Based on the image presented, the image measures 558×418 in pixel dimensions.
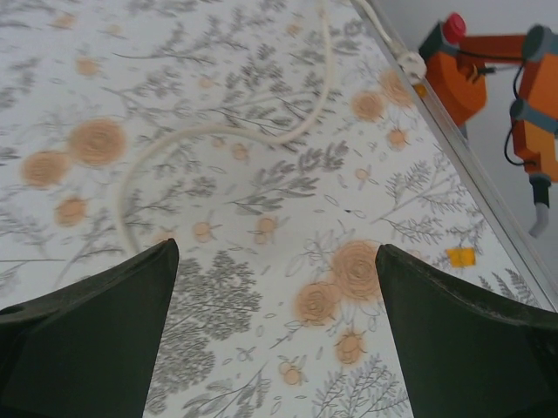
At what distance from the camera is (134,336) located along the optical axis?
10.7 cm

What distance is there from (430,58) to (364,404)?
0.329 metres

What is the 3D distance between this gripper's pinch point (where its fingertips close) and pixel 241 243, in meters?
0.108

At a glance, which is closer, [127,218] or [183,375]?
[183,375]

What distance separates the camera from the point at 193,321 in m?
0.234

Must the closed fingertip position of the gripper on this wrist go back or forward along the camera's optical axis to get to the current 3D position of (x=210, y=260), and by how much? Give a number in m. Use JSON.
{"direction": "forward", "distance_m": 0.098}

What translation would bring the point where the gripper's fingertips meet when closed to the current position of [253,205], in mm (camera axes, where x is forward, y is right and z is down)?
(113, -19, -20)

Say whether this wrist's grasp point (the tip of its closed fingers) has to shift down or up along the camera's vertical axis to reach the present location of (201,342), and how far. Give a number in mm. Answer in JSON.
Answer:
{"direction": "down", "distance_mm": 73}

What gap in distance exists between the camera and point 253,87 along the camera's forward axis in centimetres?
28.9

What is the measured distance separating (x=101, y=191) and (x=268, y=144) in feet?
0.426

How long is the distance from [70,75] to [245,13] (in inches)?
6.19

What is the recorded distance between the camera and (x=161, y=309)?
0.428 ft

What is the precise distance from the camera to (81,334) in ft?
0.259

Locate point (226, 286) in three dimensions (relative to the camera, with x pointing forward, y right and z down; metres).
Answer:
(0.244, -0.039, 0.056)

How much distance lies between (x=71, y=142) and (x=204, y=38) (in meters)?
0.139

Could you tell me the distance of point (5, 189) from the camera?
24.0cm

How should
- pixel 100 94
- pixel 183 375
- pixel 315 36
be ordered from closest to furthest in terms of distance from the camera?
1. pixel 183 375
2. pixel 100 94
3. pixel 315 36

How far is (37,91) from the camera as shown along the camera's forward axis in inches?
10.31

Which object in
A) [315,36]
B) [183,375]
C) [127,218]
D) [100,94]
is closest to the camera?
[183,375]

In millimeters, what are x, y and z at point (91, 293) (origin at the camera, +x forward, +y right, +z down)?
(88, -49, 22)

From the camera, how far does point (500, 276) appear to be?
0.903 feet

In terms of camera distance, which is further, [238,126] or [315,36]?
[315,36]

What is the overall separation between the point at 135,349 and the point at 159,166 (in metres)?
0.176

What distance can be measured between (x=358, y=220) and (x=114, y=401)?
211 millimetres

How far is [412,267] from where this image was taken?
11.3 centimetres

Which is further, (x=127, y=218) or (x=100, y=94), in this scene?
(x=100, y=94)

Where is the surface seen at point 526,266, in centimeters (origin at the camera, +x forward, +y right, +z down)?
(29.0, 20.9, 5.1)
